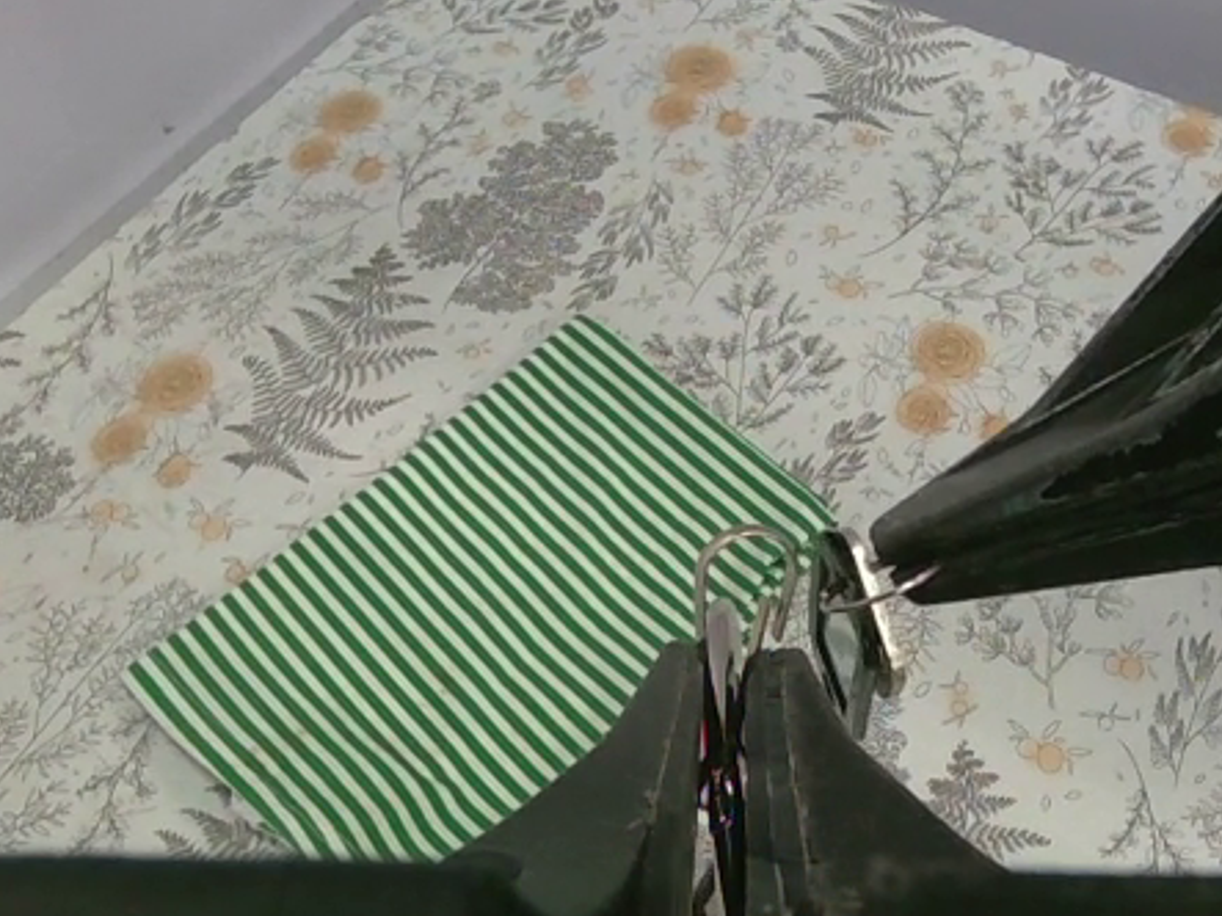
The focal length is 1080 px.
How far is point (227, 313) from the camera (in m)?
0.591
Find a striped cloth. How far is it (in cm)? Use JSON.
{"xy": [451, 638], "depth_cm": 48.1}
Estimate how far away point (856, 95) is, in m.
0.662
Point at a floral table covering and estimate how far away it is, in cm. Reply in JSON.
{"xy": [862, 216], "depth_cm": 61.2}
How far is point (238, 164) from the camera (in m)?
0.648
